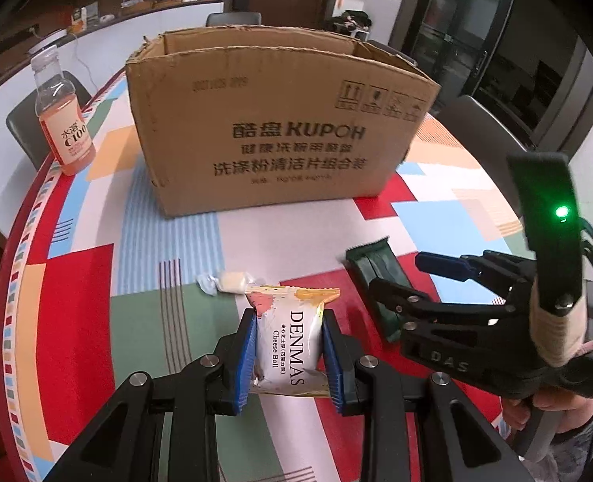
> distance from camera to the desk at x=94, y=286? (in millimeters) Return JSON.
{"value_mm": 159}
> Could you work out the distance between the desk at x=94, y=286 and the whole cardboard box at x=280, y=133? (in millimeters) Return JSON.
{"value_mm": 205}
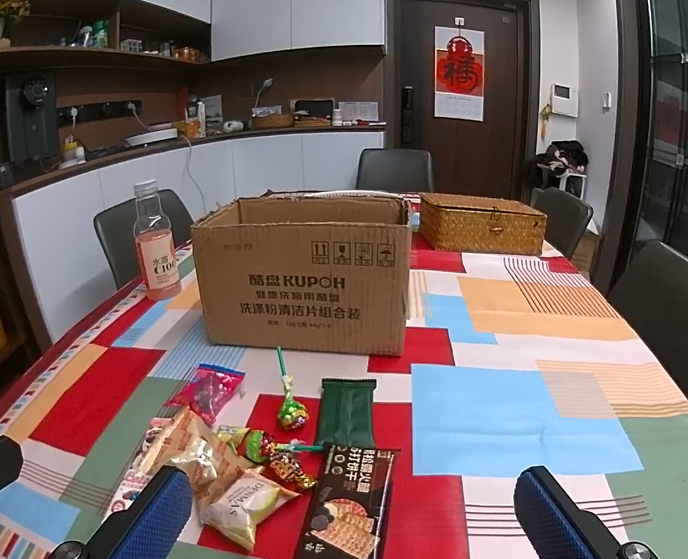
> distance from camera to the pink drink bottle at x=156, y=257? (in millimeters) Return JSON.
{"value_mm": 579}
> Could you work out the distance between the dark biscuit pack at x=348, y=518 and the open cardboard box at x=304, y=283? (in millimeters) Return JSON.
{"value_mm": 243}
